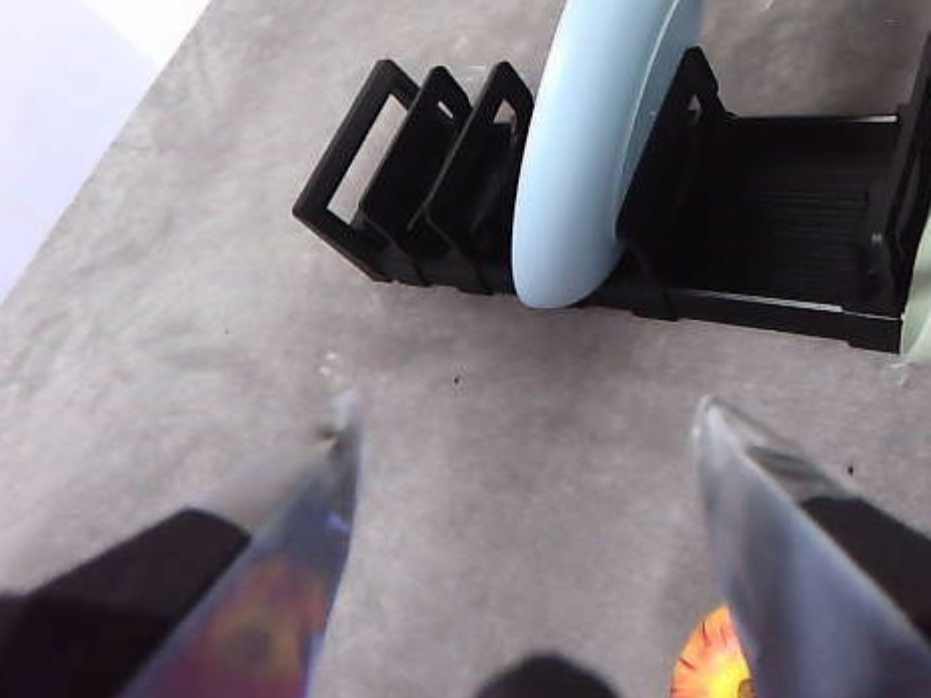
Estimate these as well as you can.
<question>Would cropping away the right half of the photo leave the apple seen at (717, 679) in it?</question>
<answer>No.</answer>
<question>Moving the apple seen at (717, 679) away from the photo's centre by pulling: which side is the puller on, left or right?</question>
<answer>Right.</answer>
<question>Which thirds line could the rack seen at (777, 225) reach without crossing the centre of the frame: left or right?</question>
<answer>Right.</answer>
